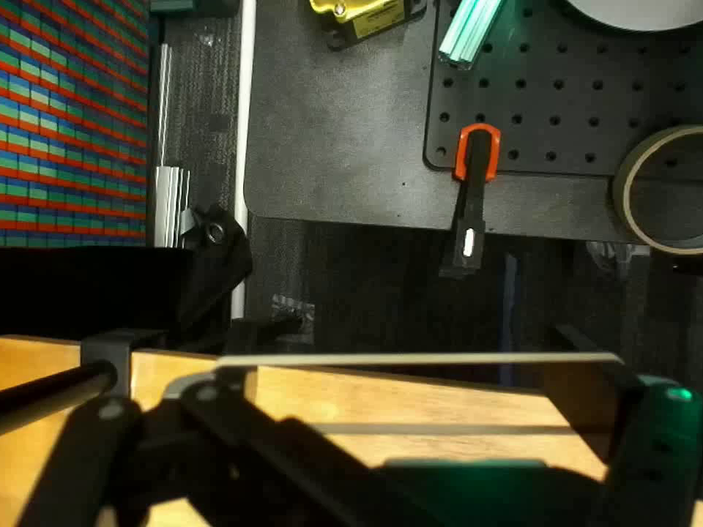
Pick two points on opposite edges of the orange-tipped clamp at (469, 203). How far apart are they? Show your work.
Actual size: about 13.6 cm
Edges: (459, 274), (482, 124)
Size in the image = sqrt((482 - 459)^2 + (274 - 124)^2) = 152 px
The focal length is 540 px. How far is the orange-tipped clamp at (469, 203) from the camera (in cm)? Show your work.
Distance = focal length * actual size / size in the image = 540 * 13.6 / 152 = 48.3 cm
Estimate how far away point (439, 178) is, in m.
0.507
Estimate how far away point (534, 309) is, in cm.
149.0
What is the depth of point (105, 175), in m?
1.655
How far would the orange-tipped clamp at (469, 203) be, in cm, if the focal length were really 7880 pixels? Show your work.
Distance = focal length * actual size / size in the image = 7880 * 13.6 / 152 = 705.1 cm
